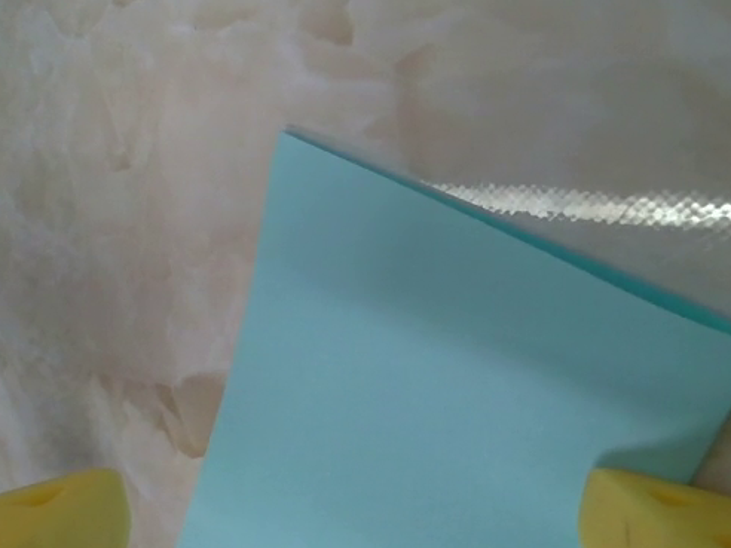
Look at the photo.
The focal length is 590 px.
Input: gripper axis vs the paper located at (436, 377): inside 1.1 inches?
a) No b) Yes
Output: b)
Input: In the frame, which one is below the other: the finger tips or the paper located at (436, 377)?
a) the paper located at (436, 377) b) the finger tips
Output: b)
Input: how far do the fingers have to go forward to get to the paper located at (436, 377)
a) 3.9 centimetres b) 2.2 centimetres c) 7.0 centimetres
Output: b)
